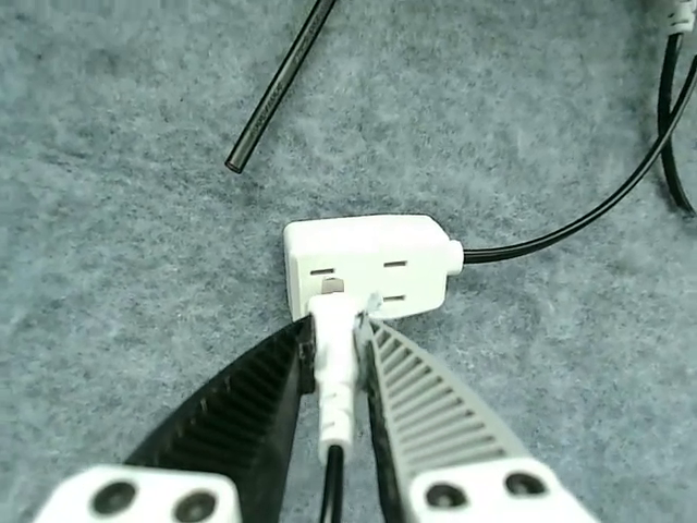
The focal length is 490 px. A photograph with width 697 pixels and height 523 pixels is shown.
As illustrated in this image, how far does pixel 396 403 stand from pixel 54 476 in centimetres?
12.0

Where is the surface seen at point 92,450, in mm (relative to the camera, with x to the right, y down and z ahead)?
(-81, 59, 155)

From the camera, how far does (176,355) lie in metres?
0.16

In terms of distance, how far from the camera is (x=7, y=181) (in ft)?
0.48

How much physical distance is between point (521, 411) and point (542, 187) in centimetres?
8.5

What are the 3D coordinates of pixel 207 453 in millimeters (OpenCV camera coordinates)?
(-24, 32, 84)

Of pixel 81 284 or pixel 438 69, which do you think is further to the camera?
pixel 438 69

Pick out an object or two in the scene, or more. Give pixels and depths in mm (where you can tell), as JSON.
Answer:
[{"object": "white two-prong plug", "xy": [334, 365], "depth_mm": 124}, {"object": "cord stub", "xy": [278, 88]}, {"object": "white outlet block", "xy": [365, 265], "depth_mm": 147}]

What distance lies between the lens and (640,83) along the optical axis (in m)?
0.19

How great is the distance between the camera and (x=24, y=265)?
5.84 inches

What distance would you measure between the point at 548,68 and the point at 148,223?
0.15m

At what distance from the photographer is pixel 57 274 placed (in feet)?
0.49

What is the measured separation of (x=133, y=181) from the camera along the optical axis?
0.505ft

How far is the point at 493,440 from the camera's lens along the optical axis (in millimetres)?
86

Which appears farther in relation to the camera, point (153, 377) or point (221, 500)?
point (153, 377)

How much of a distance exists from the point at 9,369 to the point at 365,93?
0.466ft

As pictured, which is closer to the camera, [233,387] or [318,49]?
[233,387]

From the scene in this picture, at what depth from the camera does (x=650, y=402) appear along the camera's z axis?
20.1 cm
